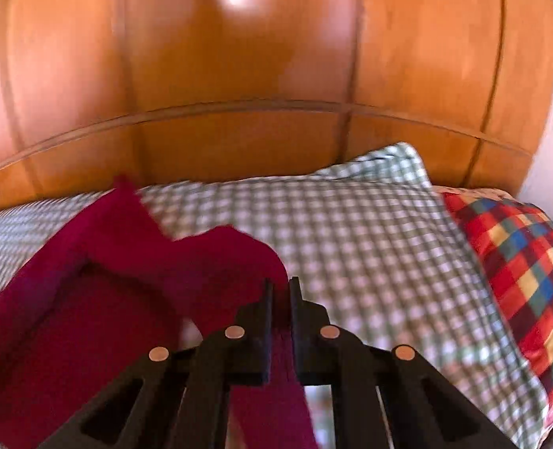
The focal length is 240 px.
Camera-to-point at x=314, y=177 range?
A. 0.249 metres B. 0.453 metres
B.
Determine whether the point at x=330, y=33 is located at a distance greater than 0.5 metres from the camera.
A. Yes B. No
B.
How far does the camera sit from the point at x=315, y=117?
A. 0.395 metres B. 0.837 metres C. 0.187 metres
A.
Which is nearest the camera out of the point at x=188, y=31 and the point at x=202, y=141?
A. the point at x=202, y=141 B. the point at x=188, y=31
B.
